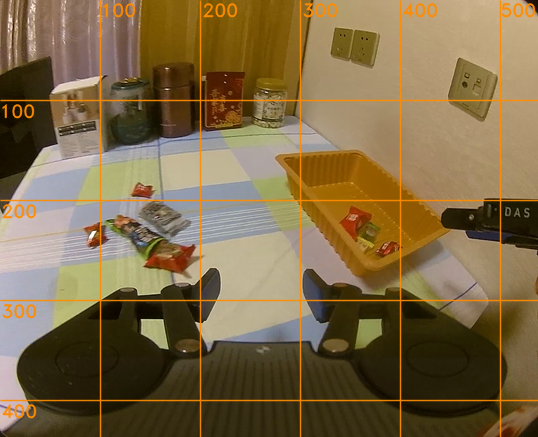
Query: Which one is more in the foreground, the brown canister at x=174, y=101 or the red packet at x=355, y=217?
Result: red packet
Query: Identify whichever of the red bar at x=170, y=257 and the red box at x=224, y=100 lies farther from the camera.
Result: red box
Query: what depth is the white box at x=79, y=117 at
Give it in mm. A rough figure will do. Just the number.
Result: 451
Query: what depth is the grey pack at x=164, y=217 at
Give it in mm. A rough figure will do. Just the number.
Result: 359
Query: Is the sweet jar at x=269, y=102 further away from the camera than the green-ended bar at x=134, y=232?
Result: yes
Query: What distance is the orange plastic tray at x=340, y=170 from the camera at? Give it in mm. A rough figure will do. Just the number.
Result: 500
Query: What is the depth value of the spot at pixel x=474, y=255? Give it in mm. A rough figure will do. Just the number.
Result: 329
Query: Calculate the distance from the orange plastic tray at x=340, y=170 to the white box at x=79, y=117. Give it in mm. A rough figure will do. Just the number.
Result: 614
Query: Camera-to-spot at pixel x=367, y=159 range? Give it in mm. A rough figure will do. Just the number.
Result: 484
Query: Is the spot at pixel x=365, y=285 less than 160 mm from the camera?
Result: no
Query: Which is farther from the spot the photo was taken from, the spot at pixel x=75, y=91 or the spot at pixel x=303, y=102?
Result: spot at pixel x=303, y=102
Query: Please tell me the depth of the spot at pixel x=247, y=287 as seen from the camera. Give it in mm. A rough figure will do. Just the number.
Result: 304
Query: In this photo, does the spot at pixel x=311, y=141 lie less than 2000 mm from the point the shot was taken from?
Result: yes
